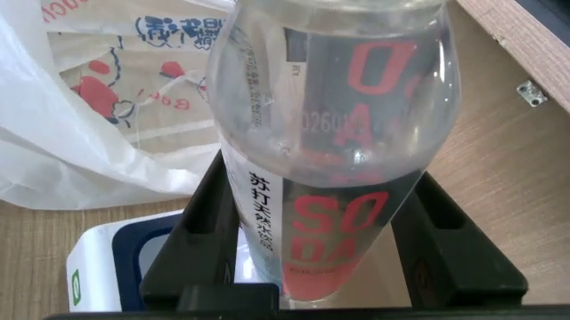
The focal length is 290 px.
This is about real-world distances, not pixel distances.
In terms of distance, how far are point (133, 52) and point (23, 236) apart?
0.20 metres

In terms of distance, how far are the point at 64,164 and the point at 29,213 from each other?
0.04m

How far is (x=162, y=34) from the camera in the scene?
30.5cm

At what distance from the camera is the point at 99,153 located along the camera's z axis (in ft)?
0.60

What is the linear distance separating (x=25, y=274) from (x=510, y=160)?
47.3 centimetres

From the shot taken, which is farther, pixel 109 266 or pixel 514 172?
pixel 514 172

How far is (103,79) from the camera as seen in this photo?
0.28m

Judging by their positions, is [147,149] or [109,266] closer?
[109,266]

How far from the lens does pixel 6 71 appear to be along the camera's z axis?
16.6 centimetres

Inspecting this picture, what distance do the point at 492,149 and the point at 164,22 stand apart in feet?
1.37

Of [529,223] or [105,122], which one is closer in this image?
[105,122]

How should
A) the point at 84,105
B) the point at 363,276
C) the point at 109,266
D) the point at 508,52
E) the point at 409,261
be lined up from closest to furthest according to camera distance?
1. the point at 409,261
2. the point at 109,266
3. the point at 84,105
4. the point at 508,52
5. the point at 363,276

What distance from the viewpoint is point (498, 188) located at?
362 millimetres

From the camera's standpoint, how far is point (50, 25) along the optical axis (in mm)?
245

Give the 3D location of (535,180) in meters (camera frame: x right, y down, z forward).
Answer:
(0.290, 0.026, 0.332)

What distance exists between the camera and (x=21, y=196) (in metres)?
0.18

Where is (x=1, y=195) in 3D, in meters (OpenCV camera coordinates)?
(-0.172, 0.023, 0.175)

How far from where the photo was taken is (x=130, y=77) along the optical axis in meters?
0.30

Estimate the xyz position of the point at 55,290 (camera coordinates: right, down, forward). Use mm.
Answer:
(-138, 80, 173)

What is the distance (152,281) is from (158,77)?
29.6 centimetres

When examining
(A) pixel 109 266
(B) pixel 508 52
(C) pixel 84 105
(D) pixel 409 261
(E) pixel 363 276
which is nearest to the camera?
(D) pixel 409 261

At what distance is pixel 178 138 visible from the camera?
28.8 centimetres

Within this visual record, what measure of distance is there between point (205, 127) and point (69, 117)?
14.7cm
